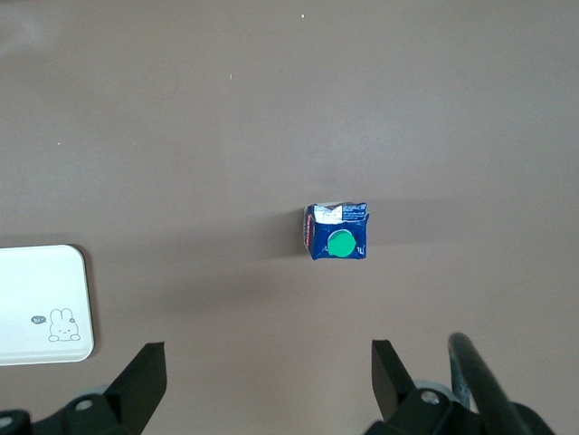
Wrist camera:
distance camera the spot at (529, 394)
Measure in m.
About 0.649 m.

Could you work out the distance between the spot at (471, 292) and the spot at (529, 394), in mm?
Approximately 230 mm.

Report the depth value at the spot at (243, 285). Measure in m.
Looks like 0.637 m.

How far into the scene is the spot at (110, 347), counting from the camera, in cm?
Depth: 65.5 cm.

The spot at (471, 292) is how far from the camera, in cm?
The camera is 63.0 cm from the spot at (471, 292).

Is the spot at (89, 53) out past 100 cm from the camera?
no

